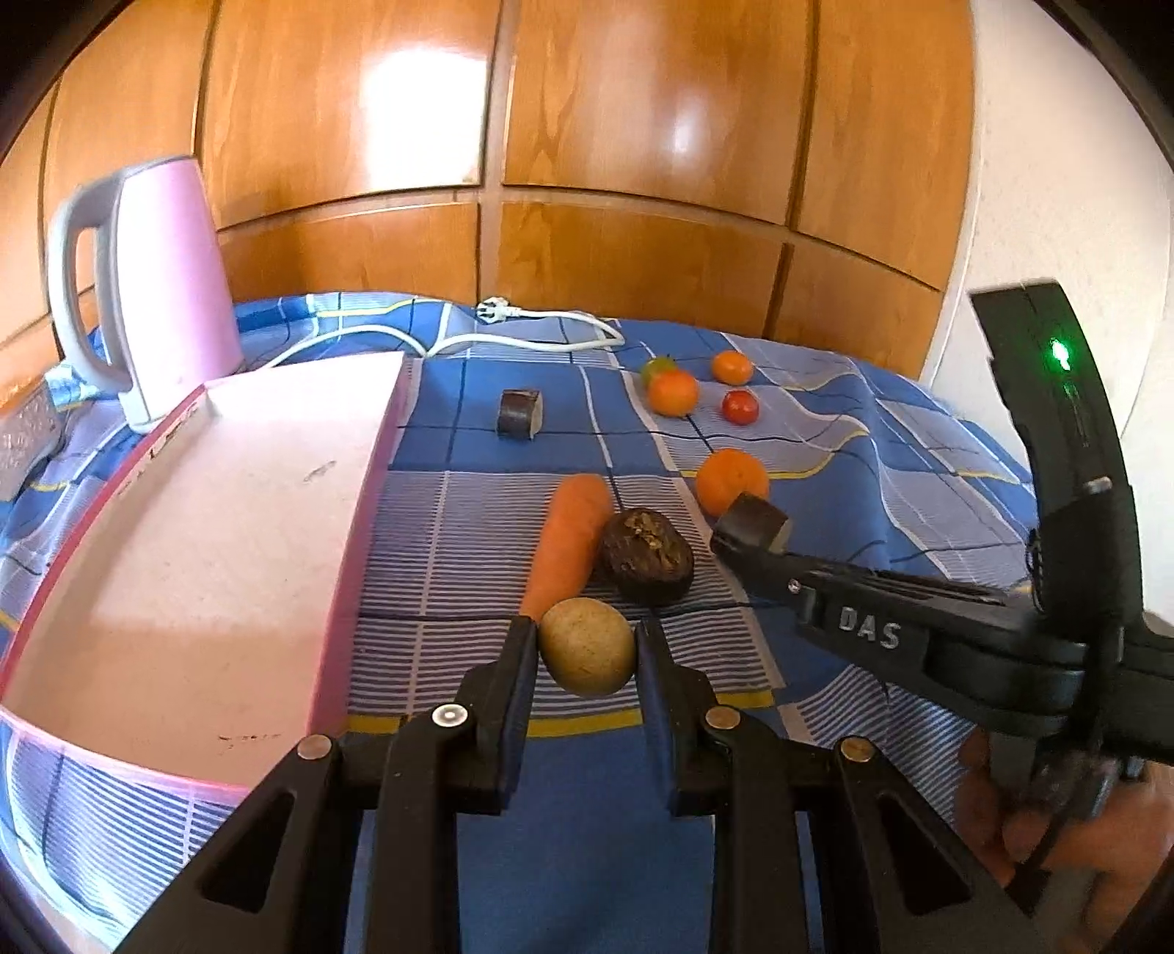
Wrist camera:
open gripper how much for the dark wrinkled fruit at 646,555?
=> approximately 0.035 m
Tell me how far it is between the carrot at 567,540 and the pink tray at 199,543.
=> approximately 0.191 m
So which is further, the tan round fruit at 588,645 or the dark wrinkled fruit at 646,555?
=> the dark wrinkled fruit
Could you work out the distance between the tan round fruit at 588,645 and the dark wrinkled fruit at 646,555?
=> approximately 0.068 m
